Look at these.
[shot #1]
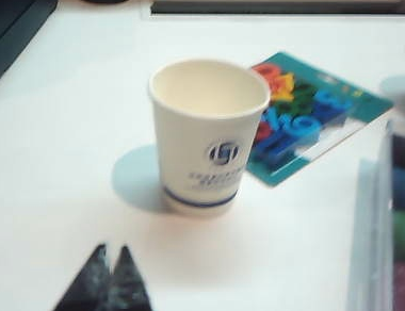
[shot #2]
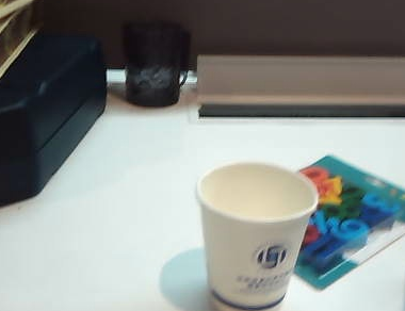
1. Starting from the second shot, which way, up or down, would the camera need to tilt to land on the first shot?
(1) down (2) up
1
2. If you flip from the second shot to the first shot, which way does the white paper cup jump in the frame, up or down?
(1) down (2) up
2
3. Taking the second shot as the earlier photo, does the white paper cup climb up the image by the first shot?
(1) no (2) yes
2
